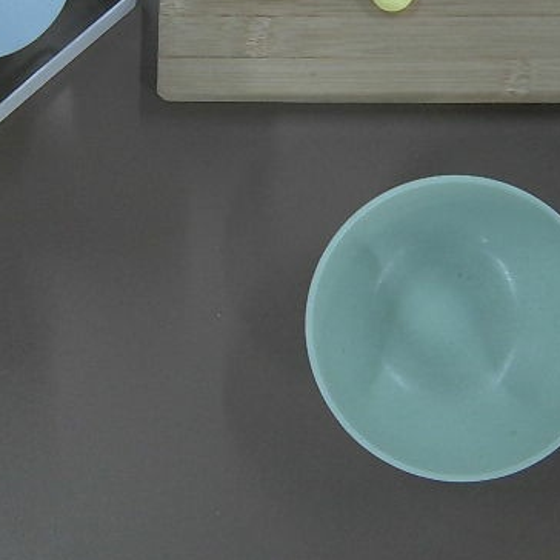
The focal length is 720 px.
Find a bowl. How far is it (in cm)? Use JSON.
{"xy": [457, 308], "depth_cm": 37.6}
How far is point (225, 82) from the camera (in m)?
0.378
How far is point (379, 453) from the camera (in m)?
0.321
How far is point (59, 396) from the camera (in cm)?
38.6
